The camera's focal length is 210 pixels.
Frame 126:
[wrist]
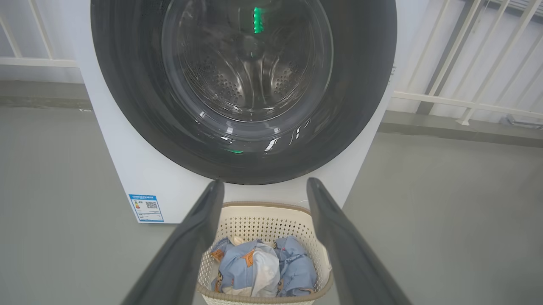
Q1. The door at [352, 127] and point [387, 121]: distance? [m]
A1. 1.068

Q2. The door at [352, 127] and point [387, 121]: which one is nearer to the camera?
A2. door at [352, 127]

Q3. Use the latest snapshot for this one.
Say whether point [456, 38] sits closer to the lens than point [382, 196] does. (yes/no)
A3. No

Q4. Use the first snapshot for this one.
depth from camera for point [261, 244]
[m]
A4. 0.483

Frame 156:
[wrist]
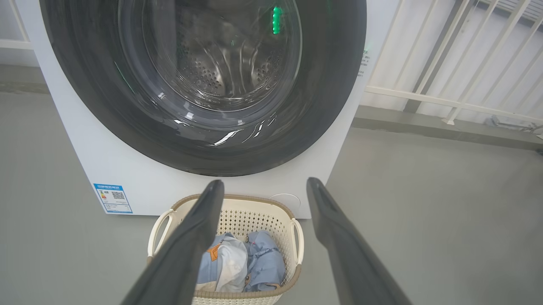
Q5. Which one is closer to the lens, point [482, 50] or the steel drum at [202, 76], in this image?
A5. steel drum at [202, 76]

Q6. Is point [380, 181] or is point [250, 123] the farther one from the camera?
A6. point [380, 181]

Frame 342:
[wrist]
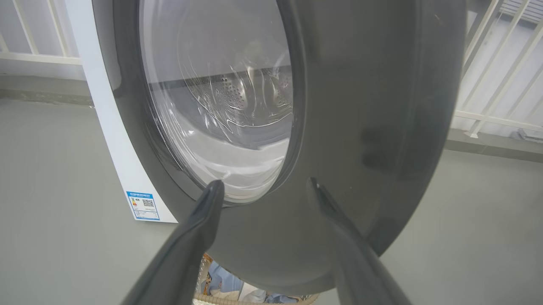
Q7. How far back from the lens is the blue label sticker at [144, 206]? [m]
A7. 0.552

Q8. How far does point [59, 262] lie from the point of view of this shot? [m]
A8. 0.471

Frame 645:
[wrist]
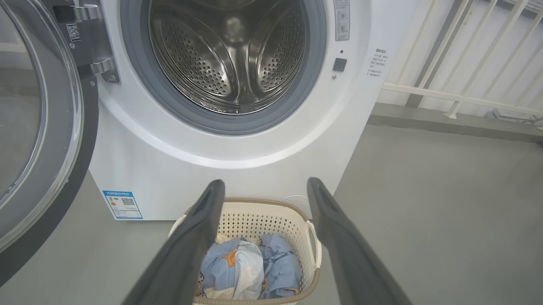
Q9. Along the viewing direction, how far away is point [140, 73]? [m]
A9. 0.346

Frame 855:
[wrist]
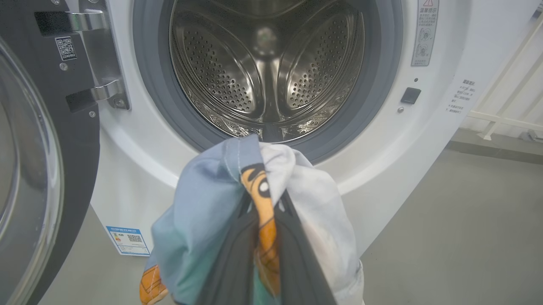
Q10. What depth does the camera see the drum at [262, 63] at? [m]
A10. 0.550

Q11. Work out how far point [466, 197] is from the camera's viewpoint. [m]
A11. 0.865

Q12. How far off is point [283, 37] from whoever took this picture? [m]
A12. 0.522

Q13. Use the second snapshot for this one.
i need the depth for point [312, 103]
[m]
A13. 0.376

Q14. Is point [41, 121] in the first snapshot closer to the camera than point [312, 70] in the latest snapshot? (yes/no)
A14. No

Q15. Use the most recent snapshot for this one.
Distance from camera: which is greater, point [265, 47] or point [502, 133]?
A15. point [502, 133]

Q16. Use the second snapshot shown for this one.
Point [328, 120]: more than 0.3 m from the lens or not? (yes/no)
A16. Yes

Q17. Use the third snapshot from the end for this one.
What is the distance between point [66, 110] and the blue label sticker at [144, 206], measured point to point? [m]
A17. 1.043

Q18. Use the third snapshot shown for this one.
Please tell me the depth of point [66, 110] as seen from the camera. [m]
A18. 1.111

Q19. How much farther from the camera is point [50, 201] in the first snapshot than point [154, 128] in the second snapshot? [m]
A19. 0.222

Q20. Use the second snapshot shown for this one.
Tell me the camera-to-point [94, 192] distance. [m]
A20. 0.610

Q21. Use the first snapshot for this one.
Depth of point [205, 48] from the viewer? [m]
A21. 0.387

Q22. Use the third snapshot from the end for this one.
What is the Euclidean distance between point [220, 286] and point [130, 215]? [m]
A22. 0.387

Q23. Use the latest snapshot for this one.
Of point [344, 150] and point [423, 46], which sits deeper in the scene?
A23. point [344, 150]

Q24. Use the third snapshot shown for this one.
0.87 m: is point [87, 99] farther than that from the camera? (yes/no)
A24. Yes

